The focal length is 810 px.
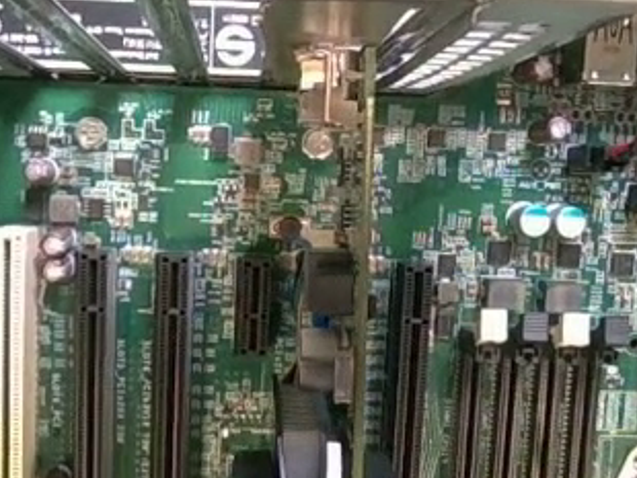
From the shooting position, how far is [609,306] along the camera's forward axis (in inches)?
8.72

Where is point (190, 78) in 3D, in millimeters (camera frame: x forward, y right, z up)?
(201, -32, 40)

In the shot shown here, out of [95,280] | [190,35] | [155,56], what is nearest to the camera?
[190,35]

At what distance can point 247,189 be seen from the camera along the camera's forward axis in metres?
0.210

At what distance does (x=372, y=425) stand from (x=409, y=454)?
0.040 ft

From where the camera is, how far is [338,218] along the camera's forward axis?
21.3cm

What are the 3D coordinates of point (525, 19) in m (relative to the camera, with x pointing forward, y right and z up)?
(0.115, 0.028, 0.030)

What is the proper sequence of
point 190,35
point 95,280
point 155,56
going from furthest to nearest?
point 95,280 > point 155,56 > point 190,35

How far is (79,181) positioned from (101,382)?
0.053 meters

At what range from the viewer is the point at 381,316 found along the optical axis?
21.4cm

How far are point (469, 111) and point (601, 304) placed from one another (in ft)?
0.205

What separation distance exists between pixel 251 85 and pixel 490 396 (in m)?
0.103

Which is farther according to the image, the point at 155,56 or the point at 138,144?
the point at 138,144

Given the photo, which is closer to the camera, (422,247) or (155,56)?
(155,56)

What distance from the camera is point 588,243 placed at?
22.0cm

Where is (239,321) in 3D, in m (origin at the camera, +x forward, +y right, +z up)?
(0.207, -0.021, -0.021)

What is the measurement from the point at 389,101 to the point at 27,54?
0.091 metres

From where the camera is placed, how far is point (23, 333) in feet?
0.647

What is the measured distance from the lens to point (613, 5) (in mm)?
107

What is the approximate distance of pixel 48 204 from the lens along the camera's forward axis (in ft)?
0.671

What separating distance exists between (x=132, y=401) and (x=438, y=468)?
8.4cm

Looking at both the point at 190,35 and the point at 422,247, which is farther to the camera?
the point at 422,247

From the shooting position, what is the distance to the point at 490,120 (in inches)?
8.47
